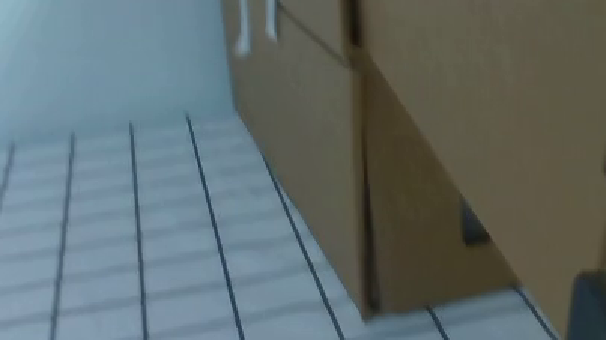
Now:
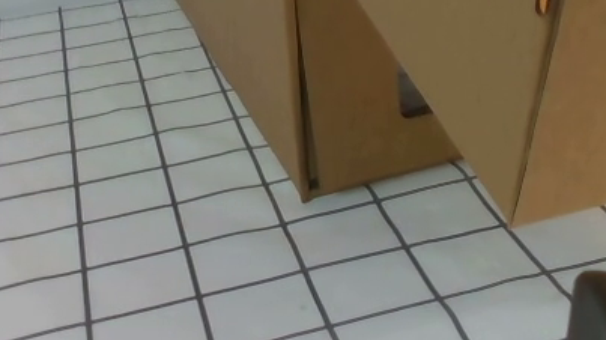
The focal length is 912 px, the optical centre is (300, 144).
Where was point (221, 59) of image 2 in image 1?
[284, 178]
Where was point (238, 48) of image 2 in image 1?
[301, 169]
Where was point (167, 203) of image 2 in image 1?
[231, 320]
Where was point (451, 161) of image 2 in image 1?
[513, 287]
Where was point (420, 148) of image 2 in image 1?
[480, 271]
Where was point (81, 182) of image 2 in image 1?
[148, 297]
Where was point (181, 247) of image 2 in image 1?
out of view
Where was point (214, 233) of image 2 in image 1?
out of view
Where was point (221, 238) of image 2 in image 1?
out of view
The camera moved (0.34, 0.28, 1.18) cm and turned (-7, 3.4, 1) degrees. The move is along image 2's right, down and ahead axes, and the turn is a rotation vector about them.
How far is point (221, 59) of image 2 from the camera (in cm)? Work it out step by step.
In image 1: (284, 178)
Lens distortion: small
Without the rotation = (284, 178) rotated by (7, -3.4, -1) degrees = (229, 67)
Shift in x = 229 - 221 = 8 px, too small to triangulate
Depth: about 47.3 cm
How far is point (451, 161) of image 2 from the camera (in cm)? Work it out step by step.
In image 1: (513, 287)
Lens distortion: small
Without the rotation = (513, 287) rotated by (7, -3.4, -1) degrees = (456, 170)
Shift in y = 170 - 161 = 9 px, too small to triangulate
Depth: about 38.3 cm
